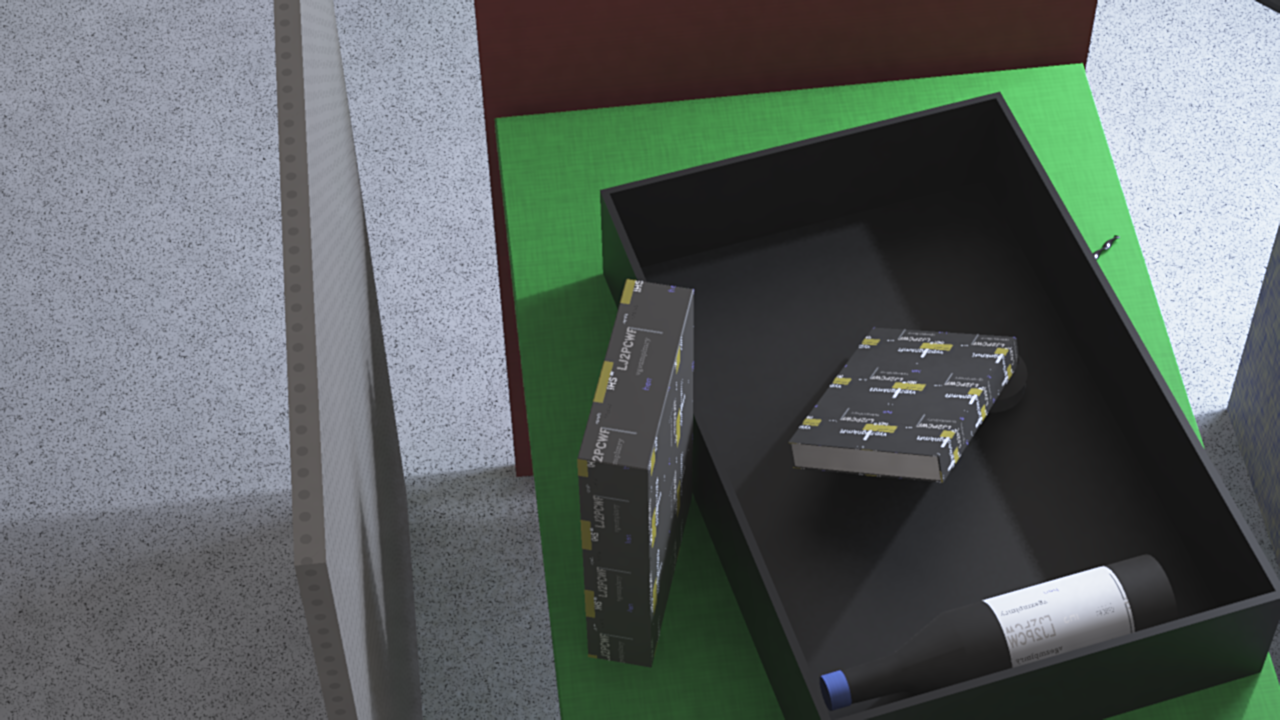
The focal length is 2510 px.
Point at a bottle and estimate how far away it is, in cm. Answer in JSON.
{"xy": [1014, 631], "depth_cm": 206.9}
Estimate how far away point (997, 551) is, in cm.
220.6
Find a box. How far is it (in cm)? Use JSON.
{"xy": [637, 471], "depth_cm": 191.6}
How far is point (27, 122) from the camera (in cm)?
344.2
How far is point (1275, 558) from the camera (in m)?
2.975
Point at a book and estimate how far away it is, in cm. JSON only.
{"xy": [905, 404], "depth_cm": 220.0}
